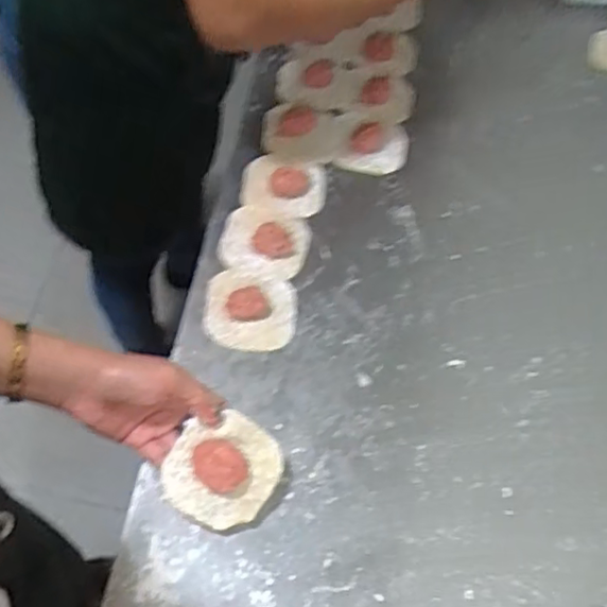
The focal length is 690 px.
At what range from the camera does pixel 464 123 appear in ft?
2.50

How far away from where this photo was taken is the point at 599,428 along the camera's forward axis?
59.3 cm

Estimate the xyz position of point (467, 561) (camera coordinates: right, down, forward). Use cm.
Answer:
(12.1, 19.2, 52.0)

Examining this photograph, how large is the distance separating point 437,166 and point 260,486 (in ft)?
1.28

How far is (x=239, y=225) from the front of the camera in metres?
0.66

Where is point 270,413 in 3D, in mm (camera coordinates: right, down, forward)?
(-28, 91, 568)

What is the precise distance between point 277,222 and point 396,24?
1.028 ft

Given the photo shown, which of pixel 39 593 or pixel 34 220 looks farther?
pixel 34 220

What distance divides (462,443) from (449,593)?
0.12 meters

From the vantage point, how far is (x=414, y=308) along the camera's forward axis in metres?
0.63

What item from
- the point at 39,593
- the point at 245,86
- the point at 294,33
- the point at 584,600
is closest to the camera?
the point at 584,600

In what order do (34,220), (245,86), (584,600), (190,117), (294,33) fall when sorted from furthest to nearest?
(34,220)
(190,117)
(245,86)
(294,33)
(584,600)

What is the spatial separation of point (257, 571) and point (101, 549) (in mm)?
819

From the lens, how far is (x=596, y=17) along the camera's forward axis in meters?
0.90

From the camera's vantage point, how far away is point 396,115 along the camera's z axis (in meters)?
0.76

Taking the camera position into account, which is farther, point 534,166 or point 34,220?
point 34,220

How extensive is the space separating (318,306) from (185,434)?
0.605 feet

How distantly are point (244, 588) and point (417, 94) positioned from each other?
0.54m

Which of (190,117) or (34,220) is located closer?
(190,117)

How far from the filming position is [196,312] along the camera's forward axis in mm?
605

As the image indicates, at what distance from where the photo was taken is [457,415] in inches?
23.09

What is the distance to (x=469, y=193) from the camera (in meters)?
0.71

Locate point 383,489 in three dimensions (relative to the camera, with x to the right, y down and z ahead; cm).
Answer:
(6.2, 14.6, 54.5)
